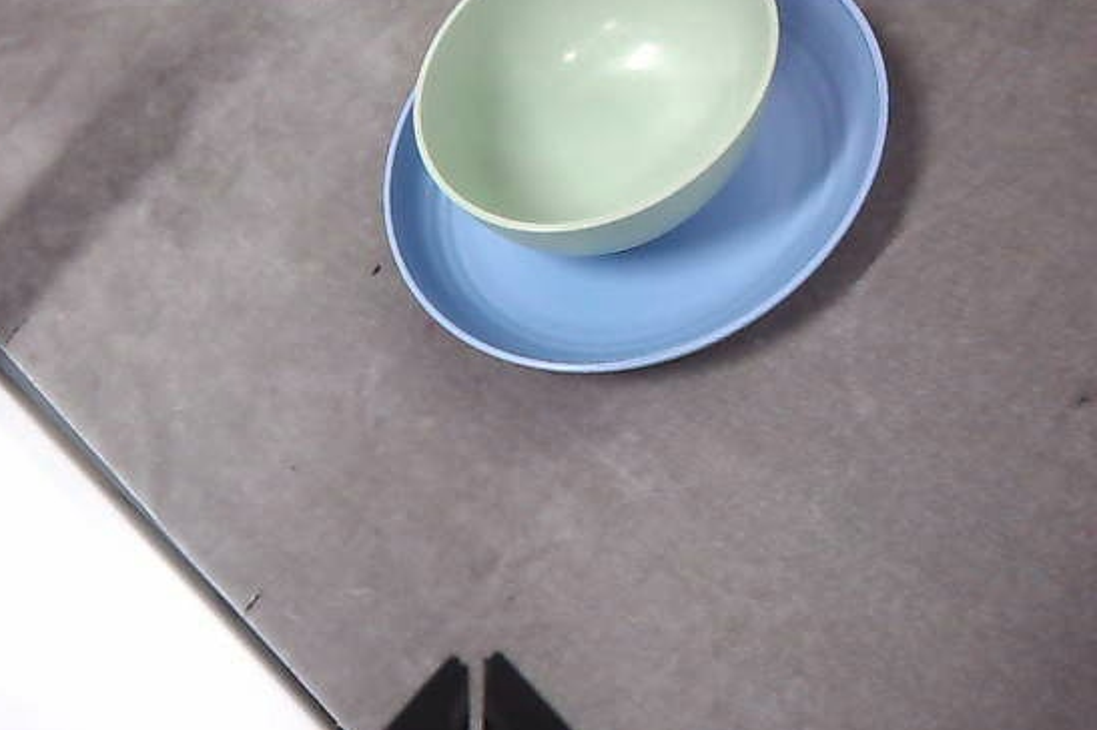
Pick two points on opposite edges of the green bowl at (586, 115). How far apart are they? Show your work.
Physical span ≈ 13.2 cm
Opposite edges: (416, 122), (755, 122)
Apparent span = 755 - 416 = 339 px
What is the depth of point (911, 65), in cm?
35.3
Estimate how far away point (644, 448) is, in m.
0.343
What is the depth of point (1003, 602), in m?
0.285
